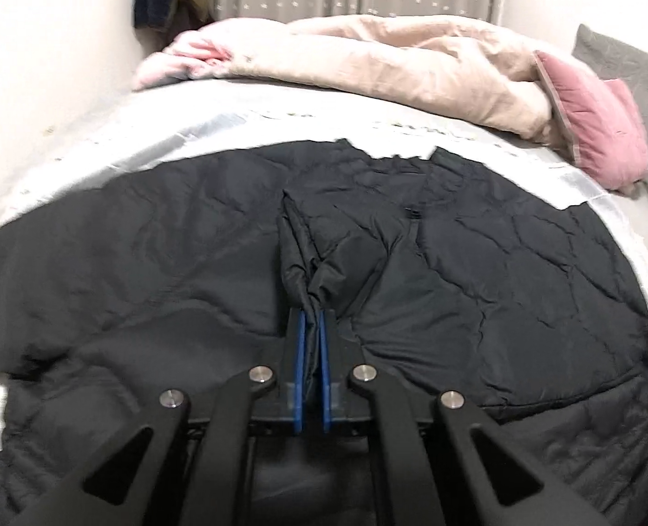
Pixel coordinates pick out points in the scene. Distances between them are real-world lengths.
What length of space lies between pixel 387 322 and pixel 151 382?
0.416 ft

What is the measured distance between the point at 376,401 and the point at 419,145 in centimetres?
38.2

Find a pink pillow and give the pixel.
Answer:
(596, 117)

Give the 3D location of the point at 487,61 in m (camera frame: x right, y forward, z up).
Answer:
(0.399, 0.473, 0.475)

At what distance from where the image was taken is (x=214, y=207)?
0.696ft

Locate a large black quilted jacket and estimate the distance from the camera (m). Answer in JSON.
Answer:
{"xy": [484, 279], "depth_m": 0.179}

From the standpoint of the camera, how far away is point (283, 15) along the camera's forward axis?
4.628 feet

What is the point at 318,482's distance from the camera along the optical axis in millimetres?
100

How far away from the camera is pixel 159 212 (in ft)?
0.66

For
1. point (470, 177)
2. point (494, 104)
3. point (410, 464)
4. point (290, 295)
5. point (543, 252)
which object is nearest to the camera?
point (410, 464)

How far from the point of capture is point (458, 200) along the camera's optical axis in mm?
252

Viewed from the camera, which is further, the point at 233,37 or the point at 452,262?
the point at 233,37

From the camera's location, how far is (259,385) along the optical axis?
2.97 inches

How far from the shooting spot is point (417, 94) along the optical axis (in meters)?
0.50

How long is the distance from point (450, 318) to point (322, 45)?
25.50 inches

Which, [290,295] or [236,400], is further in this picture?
[290,295]

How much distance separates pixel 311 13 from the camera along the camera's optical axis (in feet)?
4.66

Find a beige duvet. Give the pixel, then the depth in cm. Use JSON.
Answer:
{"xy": [392, 65], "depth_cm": 49.8}

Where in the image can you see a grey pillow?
(637, 79)

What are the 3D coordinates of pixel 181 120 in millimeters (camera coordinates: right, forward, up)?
(-215, 355, 216)
